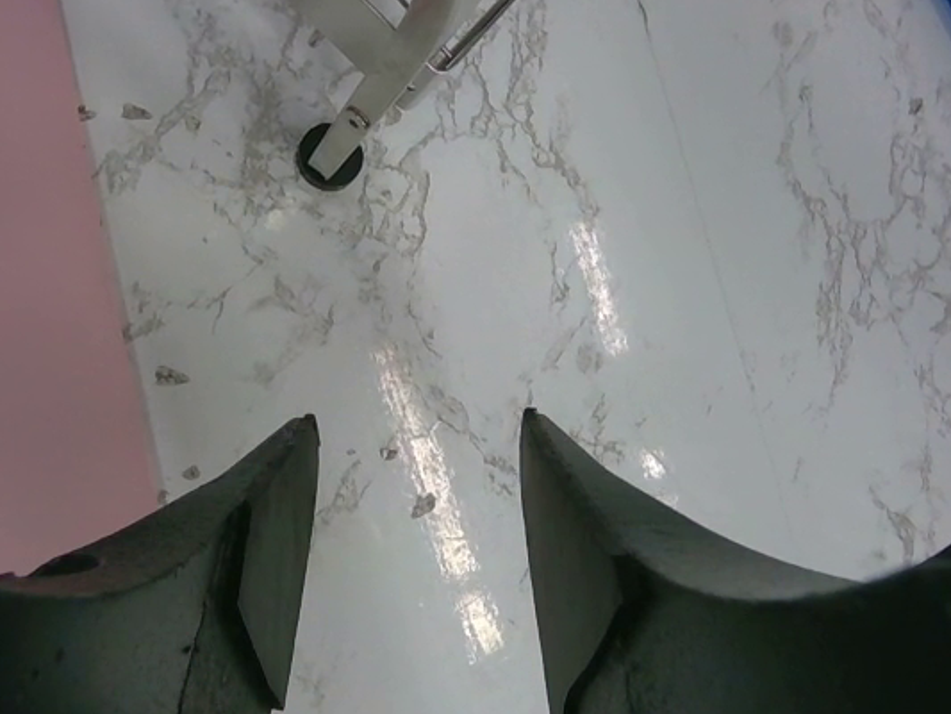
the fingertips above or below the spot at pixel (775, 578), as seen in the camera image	above
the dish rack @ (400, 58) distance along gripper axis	2.8in
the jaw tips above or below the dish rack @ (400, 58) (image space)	below
